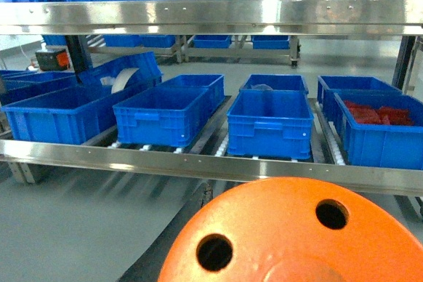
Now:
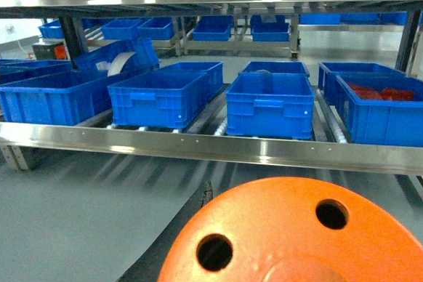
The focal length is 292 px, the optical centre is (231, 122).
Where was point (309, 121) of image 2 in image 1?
[307, 142]
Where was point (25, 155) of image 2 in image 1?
[32, 169]
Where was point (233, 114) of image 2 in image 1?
[234, 135]
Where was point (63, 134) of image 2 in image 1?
[70, 152]
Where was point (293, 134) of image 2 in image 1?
[292, 155]
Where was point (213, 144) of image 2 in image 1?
[214, 164]
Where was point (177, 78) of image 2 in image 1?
[179, 94]
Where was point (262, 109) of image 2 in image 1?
[262, 131]
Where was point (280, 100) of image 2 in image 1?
[279, 123]
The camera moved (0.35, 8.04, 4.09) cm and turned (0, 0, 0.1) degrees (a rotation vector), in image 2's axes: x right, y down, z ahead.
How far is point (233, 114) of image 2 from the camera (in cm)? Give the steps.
Match in image 1: (234, 135)
Lens distortion: small
Without the rotation = (234, 135) rotated by (0, 0, -0.1) degrees = (234, 135)
Disparity in y = 135 − 114 = 21 px
Pixels from centre = 135 − 122 = 13 px
Depth = (focal length × move down − pixels from centre × move ahead) / disparity = (292 × 8.04 − 13 × 4.09) / 21 = (2347.68 − 53.17) / 21 = 2294.51 / 21 = 109.3 cm
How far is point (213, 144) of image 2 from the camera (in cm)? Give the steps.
Match in image 1: (214, 164)
Lens distortion: small
Without the rotation = (214, 164) rotated by (0, 0, -0.1) degrees = (214, 164)
Disparity in y = 164 − 144 = 20 px
Pixels from centre = 164 − 122 = 42 px
Depth = (focal length × move down − pixels from centre × move ahead) / disparity = (292 × 8.04 − 42 × 4.09) / 20 = (2347.68 − 171.78) / 20 = 2175.9 / 20 = 108.8 cm
